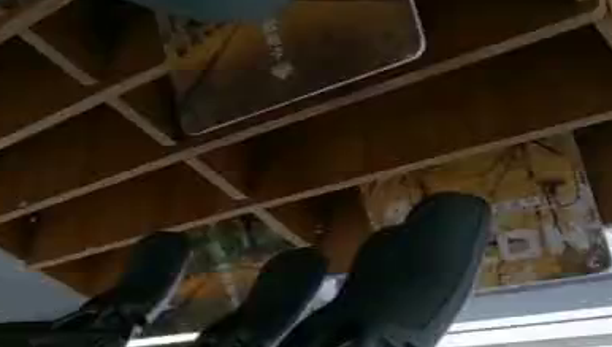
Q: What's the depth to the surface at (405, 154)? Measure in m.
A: Maybe 0.178 m.
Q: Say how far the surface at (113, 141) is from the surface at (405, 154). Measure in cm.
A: Around 8.3 cm, point to point.
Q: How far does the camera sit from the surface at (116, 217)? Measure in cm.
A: Looks like 21.6 cm.
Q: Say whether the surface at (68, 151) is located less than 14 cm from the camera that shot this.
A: No
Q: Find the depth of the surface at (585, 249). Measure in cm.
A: About 17.2 cm.
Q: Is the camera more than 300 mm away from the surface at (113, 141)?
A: No
